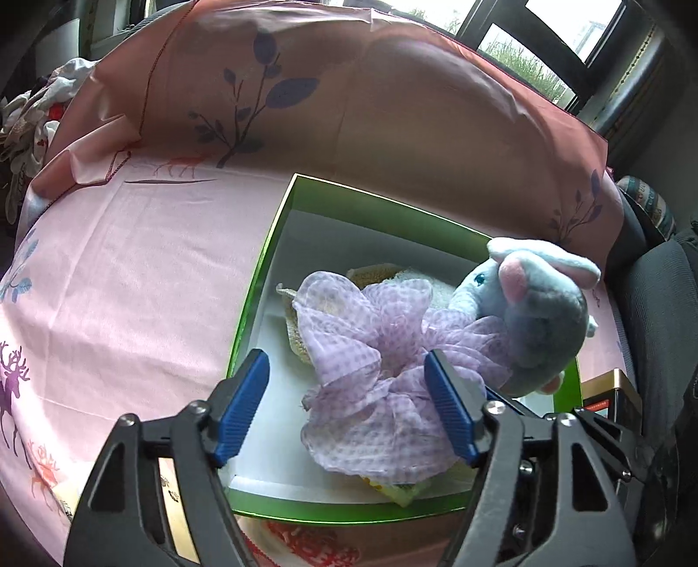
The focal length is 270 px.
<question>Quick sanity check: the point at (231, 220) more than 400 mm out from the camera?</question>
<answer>no</answer>
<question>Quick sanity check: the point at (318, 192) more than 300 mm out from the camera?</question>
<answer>no</answer>
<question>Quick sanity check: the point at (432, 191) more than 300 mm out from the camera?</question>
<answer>yes</answer>
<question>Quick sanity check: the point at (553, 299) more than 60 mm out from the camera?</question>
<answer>yes</answer>
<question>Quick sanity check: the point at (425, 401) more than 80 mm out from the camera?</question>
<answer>yes</answer>
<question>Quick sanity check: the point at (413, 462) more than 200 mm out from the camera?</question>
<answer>no</answer>
